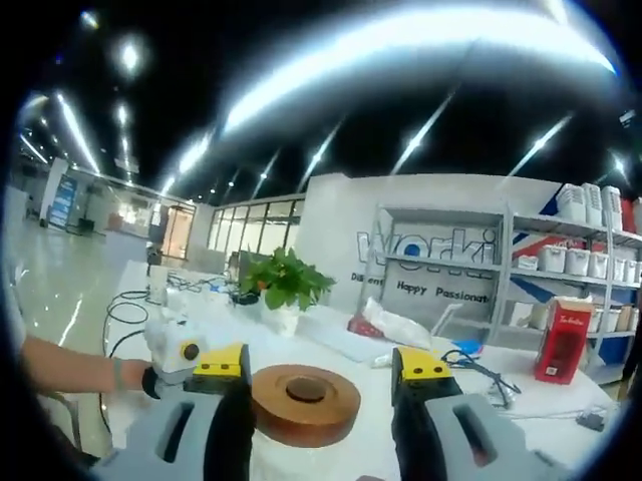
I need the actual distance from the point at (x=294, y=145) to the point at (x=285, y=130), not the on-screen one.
39.9 cm.
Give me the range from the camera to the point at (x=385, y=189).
321.0 cm.
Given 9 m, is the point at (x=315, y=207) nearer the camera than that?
Yes.
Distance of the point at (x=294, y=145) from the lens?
322.1 cm.
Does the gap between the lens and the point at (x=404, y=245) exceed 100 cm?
Yes.
